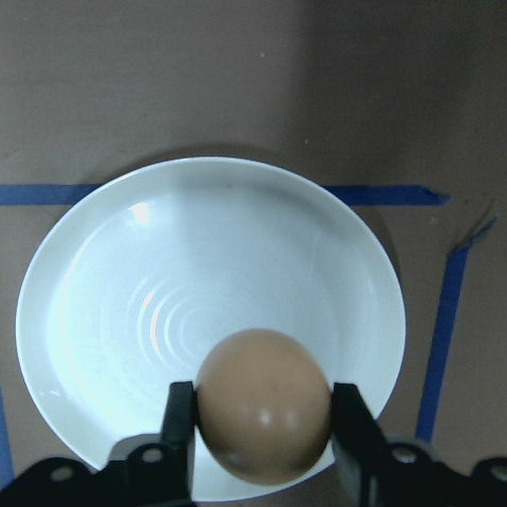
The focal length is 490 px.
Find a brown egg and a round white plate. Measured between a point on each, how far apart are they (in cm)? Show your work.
Brown egg: at (262, 404), depth: about 13.4 cm
Round white plate: at (138, 295), depth: about 23.8 cm
Gap across the image: about 5.5 cm
Depth gap = 23.8 - 13.4 = 10.4 cm
Total distance = sqrt(gap across the image^2 + depth gap^2) = sqrt(5.5^2 + 10.4^2) = 11.8 cm
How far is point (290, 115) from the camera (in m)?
0.216
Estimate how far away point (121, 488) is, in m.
0.100
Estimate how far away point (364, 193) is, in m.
0.228
